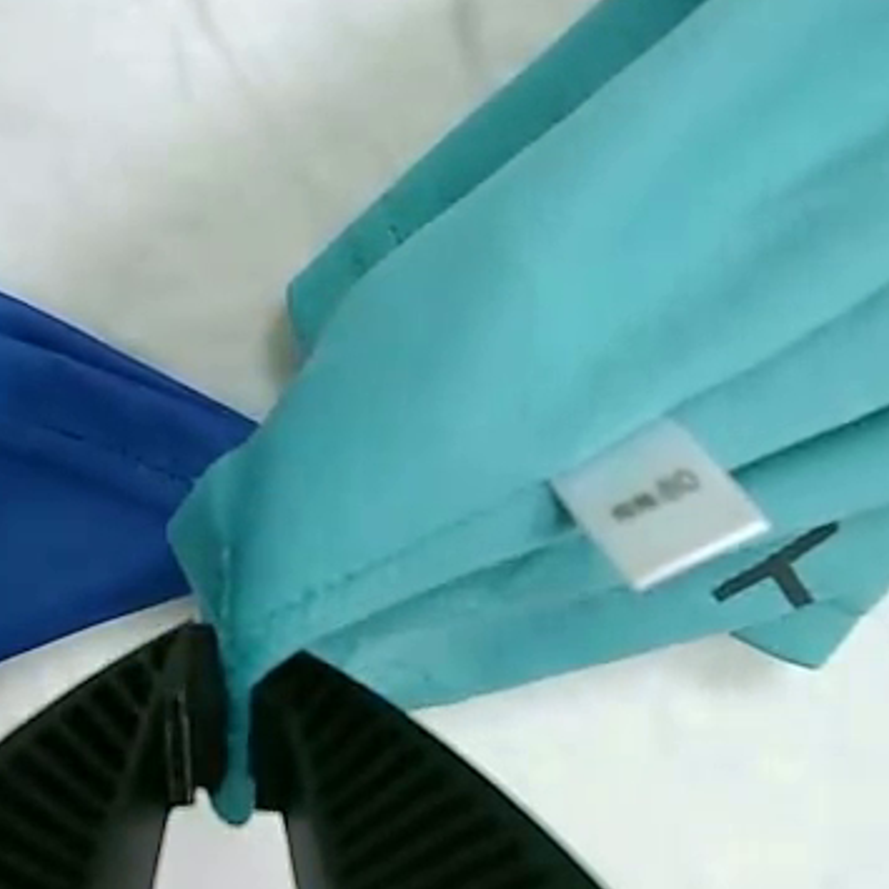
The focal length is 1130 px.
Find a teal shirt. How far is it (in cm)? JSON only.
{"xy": [775, 214], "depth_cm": 13.3}
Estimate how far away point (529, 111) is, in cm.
16.0
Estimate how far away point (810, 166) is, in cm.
13.3
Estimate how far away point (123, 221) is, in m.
0.178
